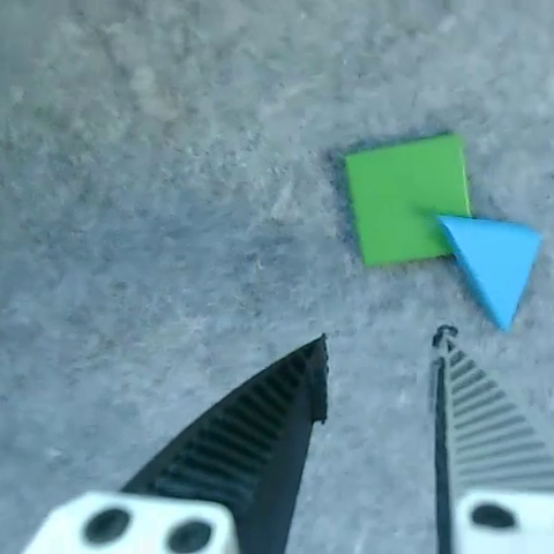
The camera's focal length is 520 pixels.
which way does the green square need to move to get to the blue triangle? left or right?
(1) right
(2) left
(1) right
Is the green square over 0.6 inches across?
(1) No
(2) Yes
(2) Yes
